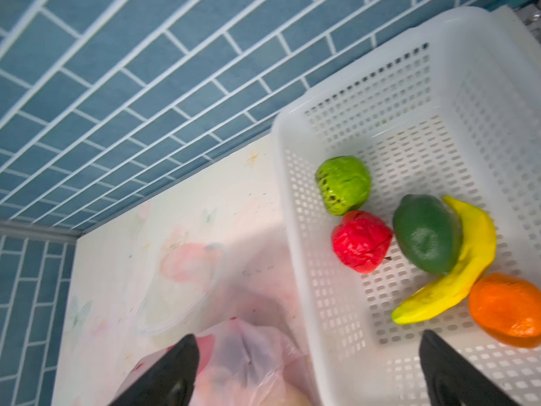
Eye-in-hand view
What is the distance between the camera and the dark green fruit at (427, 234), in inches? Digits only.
9.6

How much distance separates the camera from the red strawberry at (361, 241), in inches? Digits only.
10.4

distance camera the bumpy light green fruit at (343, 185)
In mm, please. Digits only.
290

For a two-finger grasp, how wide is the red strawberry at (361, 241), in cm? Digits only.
6.3

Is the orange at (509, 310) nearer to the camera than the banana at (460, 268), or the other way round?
orange

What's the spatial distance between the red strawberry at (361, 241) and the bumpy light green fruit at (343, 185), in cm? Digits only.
7.0

